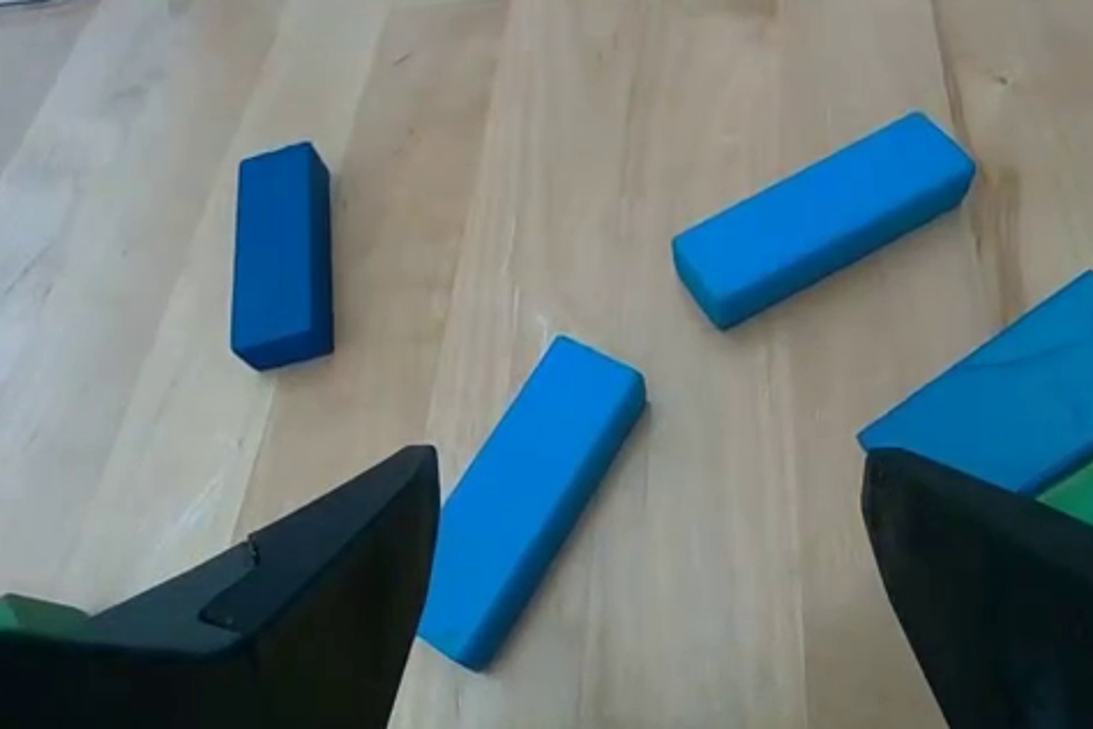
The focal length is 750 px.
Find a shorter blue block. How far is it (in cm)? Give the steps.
Location: (1078, 374)
Edges: (987, 343), (1075, 470)
Size in the image = sqrt((1075 - 987)^2 + (470 - 343)^2) = 155 px
Real size ≈ 3.1 cm
Distance from the camera = focal length * real size / size in the image = 750 * 3.1 / 155 = 15.0 cm
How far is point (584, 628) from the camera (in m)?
0.165
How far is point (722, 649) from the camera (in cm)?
15.8
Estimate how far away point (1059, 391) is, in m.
0.155
